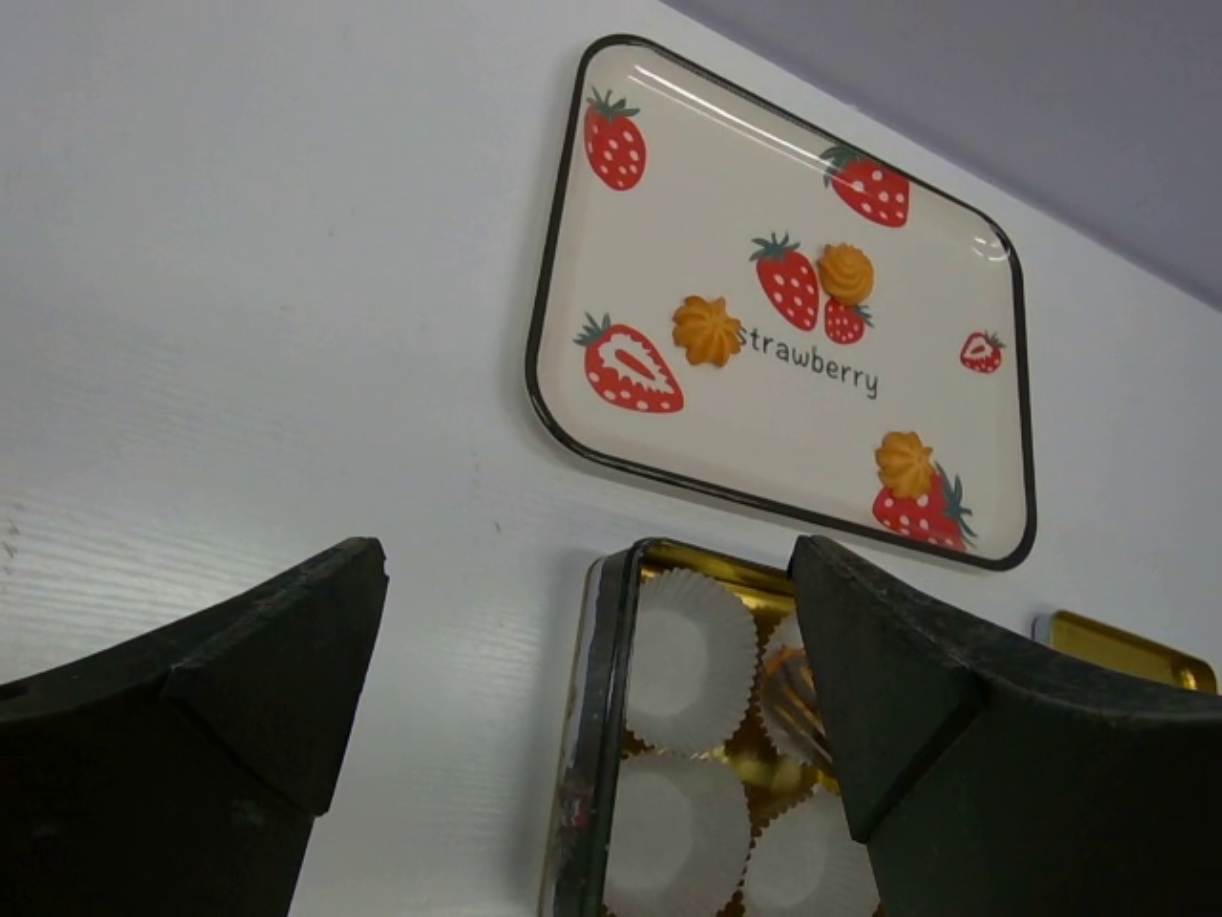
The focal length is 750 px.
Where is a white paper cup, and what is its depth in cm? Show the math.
Location: (694, 640)
Opposite edges: (682, 754), (704, 578)
Size in the image = √((704 − 682)² + (754 − 578)²) = 177 px
True size ≈ 7.9 cm
Depth = focal length × true size / size in the image = 750 × 7.9 / 177 = 33.5 cm
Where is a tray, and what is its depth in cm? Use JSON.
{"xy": [697, 195], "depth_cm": 43.9}
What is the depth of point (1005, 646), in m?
0.087
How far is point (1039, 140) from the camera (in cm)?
54.3
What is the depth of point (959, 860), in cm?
8.0
